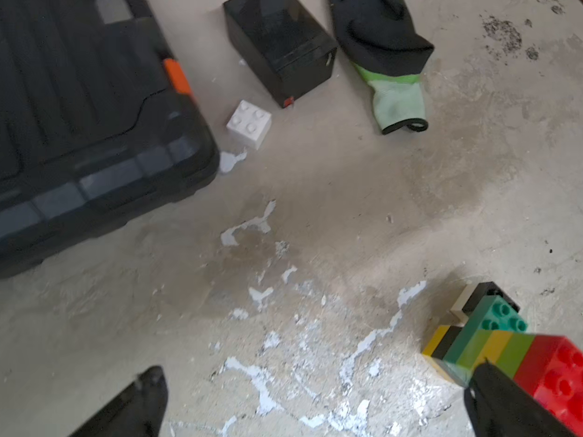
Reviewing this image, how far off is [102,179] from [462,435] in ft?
1.120

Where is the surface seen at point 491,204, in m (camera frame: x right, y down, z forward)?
(0.217, -0.015, 0.315)

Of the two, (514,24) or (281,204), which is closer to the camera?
(281,204)

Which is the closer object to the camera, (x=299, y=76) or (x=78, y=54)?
(x=78, y=54)

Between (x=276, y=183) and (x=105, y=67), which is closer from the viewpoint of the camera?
(x=105, y=67)

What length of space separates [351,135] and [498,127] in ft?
0.585

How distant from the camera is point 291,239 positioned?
29.8cm

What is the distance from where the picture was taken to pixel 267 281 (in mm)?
288

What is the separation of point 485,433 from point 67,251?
12.48 inches

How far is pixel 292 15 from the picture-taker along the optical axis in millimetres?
305

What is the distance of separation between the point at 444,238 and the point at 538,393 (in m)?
0.173

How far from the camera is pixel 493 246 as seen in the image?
0.304 m

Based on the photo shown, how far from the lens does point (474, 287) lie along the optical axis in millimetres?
281

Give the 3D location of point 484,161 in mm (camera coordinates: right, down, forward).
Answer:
(218, -60, 328)

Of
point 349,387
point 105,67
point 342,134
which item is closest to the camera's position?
point 105,67

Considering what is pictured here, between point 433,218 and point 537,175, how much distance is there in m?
0.143

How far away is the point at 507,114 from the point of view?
1.131ft

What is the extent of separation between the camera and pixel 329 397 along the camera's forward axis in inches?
10.48

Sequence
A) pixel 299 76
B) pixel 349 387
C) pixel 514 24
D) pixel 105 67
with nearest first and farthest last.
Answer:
pixel 105 67
pixel 349 387
pixel 299 76
pixel 514 24

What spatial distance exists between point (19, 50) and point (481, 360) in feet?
1.258

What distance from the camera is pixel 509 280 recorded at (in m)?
0.296

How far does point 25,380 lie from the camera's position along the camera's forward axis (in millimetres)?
264

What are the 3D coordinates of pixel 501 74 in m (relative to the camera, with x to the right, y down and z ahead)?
(0.263, -0.168, 0.359)
